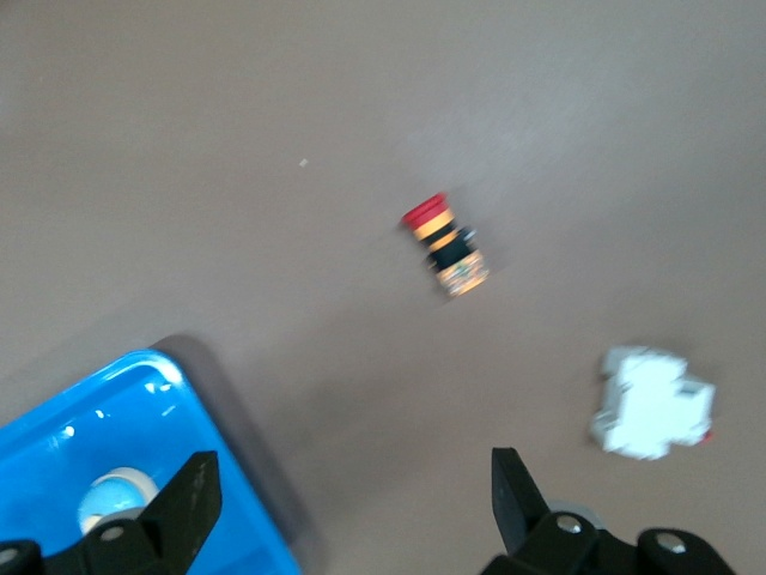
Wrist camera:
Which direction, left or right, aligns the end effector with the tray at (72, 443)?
Relative to my fingers, the tray at (72, 443) is on my left.
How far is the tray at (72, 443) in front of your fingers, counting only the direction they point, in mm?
Along where the gripper points, the separation between its tips and the tray at (72, 443) is 261 millimeters.
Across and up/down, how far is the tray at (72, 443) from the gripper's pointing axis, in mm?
The alignment correction needed for the tray at (72, 443) in the gripper frame is 283 millimeters to the left and 117 millimeters down.
